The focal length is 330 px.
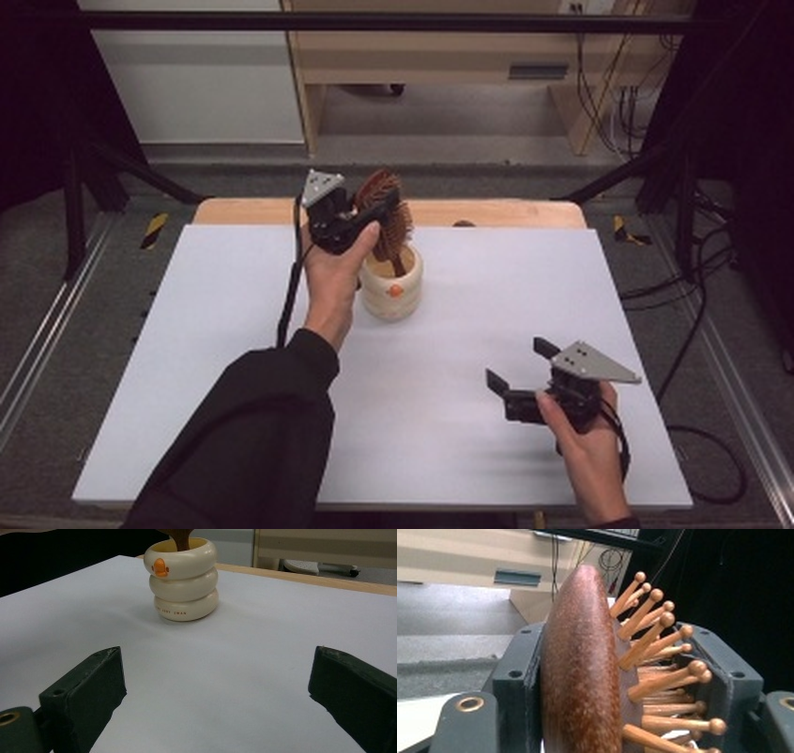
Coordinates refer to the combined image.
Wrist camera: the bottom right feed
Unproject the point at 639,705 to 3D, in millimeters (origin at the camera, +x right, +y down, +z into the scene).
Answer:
(12, 18, 93)

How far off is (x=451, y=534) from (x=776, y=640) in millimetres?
1251

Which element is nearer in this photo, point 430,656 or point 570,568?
point 430,656

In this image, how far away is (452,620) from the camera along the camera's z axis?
1627 millimetres

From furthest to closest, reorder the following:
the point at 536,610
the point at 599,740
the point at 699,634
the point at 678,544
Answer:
the point at 536,610 → the point at 678,544 → the point at 699,634 → the point at 599,740

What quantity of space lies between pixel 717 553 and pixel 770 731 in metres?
1.42

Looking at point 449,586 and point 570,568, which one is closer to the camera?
point 570,568

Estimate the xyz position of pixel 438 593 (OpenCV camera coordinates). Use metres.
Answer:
(-0.906, -0.271, 1.805)

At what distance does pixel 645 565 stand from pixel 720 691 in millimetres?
1315

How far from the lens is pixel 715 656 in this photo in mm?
93

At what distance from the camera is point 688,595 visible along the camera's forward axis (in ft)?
4.67

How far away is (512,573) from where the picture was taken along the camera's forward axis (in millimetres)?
1385

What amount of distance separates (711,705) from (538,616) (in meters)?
1.71

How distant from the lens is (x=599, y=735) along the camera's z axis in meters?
0.07

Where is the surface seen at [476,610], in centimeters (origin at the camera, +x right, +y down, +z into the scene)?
(-67.2, -17.4, 179.5)

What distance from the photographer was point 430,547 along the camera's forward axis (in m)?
1.16

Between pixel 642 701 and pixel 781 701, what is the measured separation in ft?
0.12

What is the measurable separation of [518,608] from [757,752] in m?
1.96

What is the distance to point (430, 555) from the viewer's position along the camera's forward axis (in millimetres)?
1174

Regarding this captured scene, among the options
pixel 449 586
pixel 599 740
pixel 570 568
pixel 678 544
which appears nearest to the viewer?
pixel 599 740

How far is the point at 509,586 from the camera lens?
1.42 meters

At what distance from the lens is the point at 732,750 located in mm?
85

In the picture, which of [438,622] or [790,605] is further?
[438,622]
